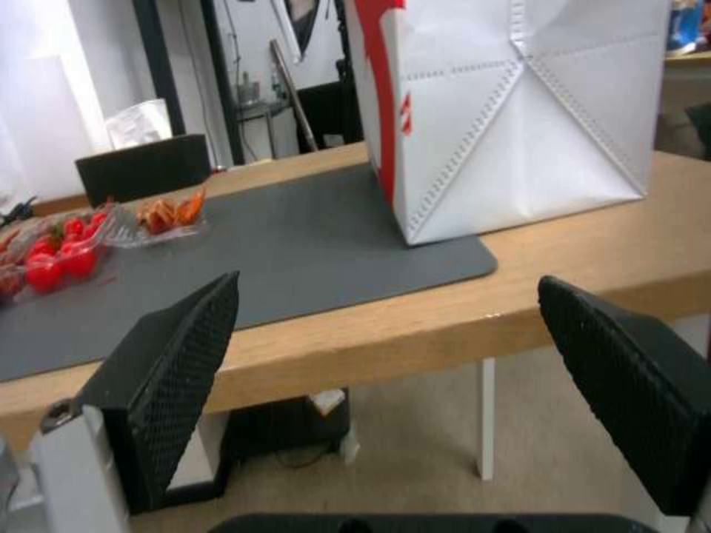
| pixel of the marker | no marker in view |
| proximity winner the bag at pixel (x=519, y=111) vs the spot at pixel (x=321, y=55) | the bag at pixel (x=519, y=111) |
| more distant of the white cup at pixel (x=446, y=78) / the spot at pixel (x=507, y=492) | white cup not found |
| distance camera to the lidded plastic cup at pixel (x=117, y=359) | not in the image |
